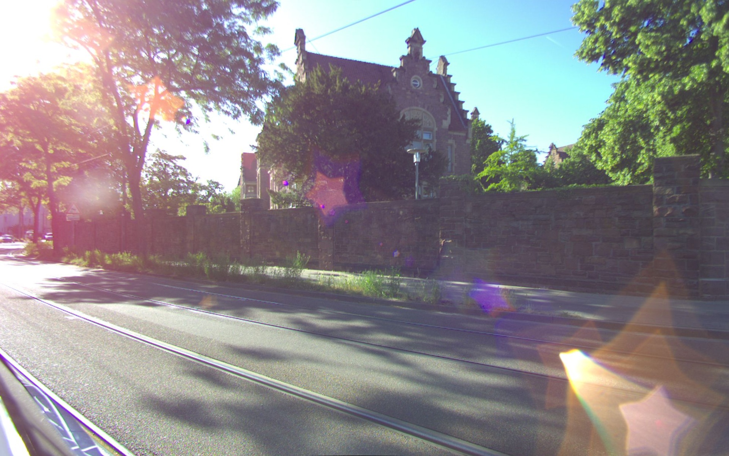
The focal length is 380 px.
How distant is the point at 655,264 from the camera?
7738 mm

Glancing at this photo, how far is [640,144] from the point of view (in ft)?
45.9

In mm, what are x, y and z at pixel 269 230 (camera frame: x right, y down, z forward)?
(-3644, 137, 15433)

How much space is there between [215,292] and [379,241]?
5022mm

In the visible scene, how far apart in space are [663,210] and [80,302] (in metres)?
12.6

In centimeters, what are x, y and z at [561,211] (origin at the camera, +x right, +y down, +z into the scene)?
(472, -34, 882)

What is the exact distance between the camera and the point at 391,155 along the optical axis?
1826cm

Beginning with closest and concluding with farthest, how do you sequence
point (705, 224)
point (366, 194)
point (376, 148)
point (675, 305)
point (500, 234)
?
point (675, 305)
point (705, 224)
point (500, 234)
point (376, 148)
point (366, 194)

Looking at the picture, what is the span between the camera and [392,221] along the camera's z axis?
1175cm

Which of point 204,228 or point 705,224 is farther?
point 204,228

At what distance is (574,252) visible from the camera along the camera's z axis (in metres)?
8.66

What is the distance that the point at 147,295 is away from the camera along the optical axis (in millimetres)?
9924

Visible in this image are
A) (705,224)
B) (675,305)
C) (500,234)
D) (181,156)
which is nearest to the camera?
(675,305)

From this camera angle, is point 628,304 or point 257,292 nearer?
point 628,304

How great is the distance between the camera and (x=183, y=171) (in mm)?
44392

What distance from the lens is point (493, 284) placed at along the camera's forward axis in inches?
380

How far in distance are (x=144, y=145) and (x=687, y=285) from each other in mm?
16986

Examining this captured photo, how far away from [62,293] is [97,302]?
2295 mm

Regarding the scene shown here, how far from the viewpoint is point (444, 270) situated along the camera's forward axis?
34.7 ft

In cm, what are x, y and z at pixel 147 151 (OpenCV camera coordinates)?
(-858, -297, 1538)

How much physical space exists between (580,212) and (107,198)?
6814 centimetres

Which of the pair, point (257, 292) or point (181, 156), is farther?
point (181, 156)

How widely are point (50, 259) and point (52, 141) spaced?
277 inches
